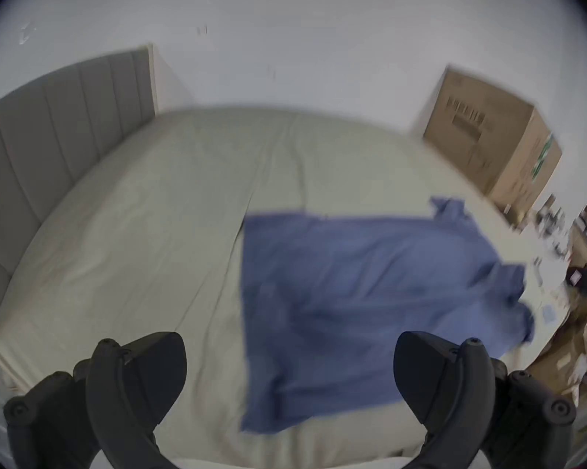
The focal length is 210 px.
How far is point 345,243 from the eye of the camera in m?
0.35

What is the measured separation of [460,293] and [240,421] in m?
0.40

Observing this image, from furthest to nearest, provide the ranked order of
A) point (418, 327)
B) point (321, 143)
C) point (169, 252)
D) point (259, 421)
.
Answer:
point (321, 143) > point (169, 252) > point (418, 327) > point (259, 421)

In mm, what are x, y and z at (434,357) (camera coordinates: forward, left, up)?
(57, -52, -45)

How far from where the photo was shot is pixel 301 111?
93.6 cm

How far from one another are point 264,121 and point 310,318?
2.490 feet

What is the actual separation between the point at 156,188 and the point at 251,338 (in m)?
0.38

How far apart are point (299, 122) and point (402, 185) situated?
49.4cm

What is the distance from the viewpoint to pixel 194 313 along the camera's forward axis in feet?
0.75

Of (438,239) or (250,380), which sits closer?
(250,380)

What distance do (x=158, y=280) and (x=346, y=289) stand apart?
0.27 metres

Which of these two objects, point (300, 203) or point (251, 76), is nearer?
point (300, 203)

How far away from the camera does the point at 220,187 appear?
16.09 inches

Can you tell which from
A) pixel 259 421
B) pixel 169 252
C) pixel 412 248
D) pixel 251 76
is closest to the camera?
pixel 259 421

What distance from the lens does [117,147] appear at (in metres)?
0.54

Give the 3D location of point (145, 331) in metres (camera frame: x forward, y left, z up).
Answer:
(0.197, 0.182, -0.119)

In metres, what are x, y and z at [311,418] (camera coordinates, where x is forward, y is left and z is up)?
(0.166, -0.020, -0.198)

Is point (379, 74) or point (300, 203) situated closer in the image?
point (300, 203)

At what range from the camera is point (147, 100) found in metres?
0.69

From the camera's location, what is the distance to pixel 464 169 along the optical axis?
0.76 meters

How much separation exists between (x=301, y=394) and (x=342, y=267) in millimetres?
189

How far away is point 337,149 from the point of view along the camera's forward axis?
2.042 feet

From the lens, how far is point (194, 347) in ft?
0.66
